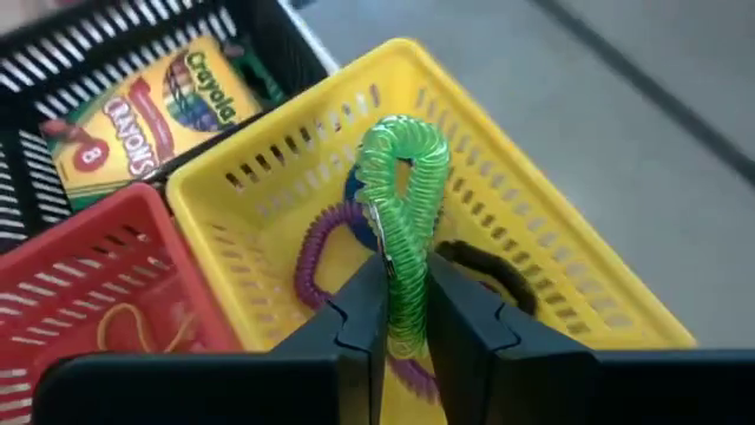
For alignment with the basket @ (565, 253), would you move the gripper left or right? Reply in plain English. To grasp the basket @ (565, 253), the jaws have to slide right.
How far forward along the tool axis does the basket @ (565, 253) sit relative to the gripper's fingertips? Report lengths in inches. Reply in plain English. Measured along the approach axis, the fingertips are short of the basket @ (565, 253) by 1 in.
